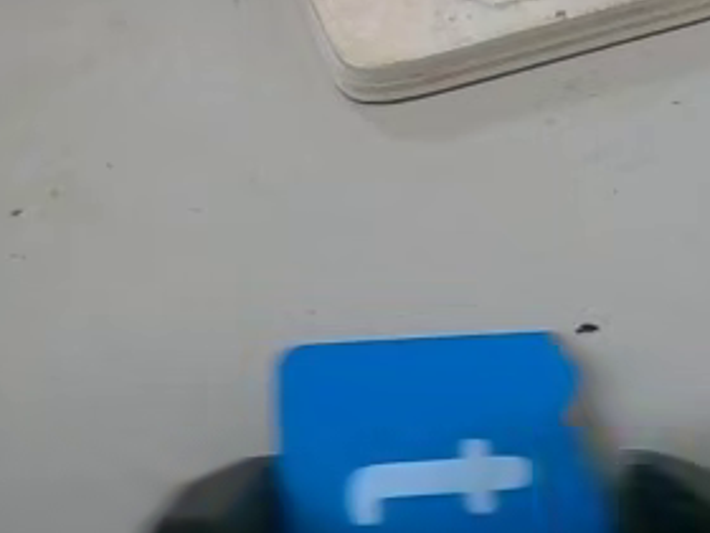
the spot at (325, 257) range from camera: 119 millimeters
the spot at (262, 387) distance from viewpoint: 111 millimeters
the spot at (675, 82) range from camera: 131 millimeters
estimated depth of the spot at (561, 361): 99 millimeters
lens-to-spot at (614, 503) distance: 104 millimeters
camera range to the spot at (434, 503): 90 millimeters
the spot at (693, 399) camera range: 108 millimeters
